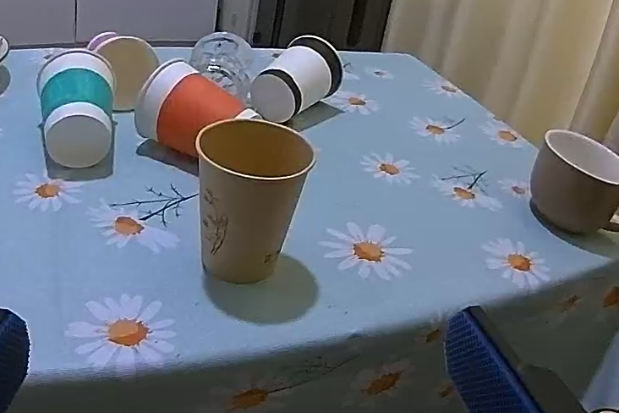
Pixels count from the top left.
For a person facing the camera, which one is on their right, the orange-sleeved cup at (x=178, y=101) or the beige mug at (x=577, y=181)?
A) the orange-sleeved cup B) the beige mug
A)

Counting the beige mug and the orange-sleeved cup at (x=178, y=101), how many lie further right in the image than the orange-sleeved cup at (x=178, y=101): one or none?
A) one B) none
A)

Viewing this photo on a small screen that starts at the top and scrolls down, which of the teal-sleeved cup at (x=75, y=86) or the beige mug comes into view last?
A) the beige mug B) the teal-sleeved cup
A)

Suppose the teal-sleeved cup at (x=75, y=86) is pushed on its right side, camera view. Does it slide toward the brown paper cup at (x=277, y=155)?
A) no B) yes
A)

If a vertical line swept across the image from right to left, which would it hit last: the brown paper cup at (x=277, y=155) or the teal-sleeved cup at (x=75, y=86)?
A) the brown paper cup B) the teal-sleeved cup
B)

